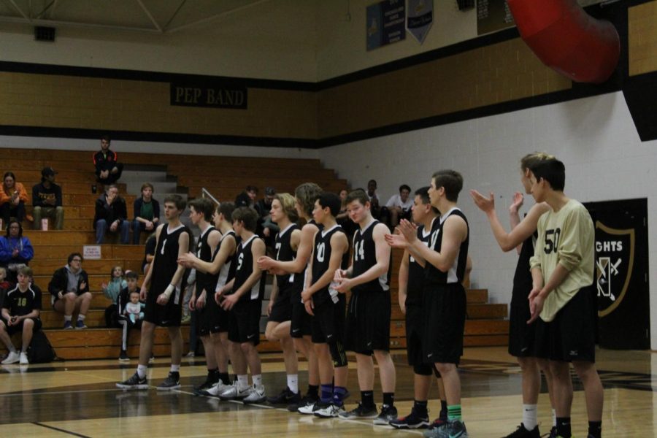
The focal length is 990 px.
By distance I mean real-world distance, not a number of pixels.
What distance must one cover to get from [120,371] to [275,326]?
4.37m

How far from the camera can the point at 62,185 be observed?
20.3 m

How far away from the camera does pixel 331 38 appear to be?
2425 cm

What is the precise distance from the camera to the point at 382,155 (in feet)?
72.8

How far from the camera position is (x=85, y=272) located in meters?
15.9

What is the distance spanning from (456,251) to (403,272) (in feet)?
3.55

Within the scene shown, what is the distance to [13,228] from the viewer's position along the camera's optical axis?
15.8m

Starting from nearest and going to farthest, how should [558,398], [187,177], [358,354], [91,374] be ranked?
[558,398]
[358,354]
[91,374]
[187,177]

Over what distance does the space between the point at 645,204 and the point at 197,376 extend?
7845 mm

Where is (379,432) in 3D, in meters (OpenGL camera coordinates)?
(0.38, -1.59, -7.41)

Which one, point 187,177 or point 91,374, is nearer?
point 91,374

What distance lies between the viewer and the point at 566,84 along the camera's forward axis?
17109mm

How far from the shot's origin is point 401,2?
70.0 feet

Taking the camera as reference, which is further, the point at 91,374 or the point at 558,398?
the point at 91,374

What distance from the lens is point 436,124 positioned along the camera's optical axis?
20.5m

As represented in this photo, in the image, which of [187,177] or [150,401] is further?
[187,177]

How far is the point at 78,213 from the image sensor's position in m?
19.5

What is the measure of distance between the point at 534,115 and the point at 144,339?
9.69 meters

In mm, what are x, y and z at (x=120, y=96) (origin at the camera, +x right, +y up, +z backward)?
(-4750, 2787, -22609)

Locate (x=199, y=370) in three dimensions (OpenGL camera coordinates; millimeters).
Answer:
(-1685, -1981, -12977)

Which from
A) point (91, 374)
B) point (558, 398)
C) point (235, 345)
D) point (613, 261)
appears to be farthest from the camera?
point (613, 261)

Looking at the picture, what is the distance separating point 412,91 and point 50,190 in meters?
7.86

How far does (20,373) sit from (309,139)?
1306cm
